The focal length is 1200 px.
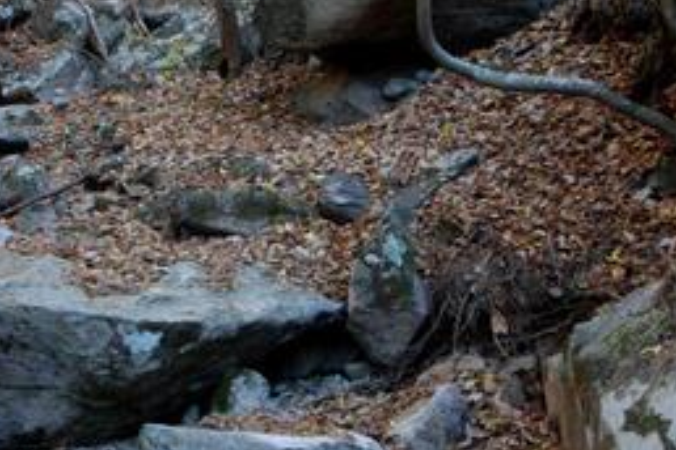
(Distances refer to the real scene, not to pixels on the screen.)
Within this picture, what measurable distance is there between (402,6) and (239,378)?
12.9 feet

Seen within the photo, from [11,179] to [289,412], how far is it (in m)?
3.18

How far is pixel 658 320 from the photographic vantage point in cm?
536

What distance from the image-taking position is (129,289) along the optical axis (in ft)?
21.7

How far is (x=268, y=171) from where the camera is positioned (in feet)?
27.9

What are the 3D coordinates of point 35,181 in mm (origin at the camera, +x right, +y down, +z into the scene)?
(-2132, -303, 8353)

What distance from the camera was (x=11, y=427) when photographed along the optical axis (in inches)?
239

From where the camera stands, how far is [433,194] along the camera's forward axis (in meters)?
7.53

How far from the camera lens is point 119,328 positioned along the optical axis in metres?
6.21

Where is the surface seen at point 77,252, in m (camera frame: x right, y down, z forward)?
(-1.57, 0.17, 7.17)

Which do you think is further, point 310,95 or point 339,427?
point 310,95

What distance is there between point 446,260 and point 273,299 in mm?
996

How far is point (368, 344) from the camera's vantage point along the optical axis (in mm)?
6731

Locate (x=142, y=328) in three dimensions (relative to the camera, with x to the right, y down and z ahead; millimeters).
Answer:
(-1014, 534, 6232)

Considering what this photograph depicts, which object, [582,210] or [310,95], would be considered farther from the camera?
[310,95]

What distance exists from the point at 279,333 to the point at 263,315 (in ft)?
0.49

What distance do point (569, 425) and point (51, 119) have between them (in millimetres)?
7169

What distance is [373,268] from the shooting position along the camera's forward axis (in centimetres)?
676

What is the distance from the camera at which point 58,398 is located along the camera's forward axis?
20.1ft

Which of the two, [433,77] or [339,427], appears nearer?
[339,427]

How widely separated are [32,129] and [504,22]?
4.38m
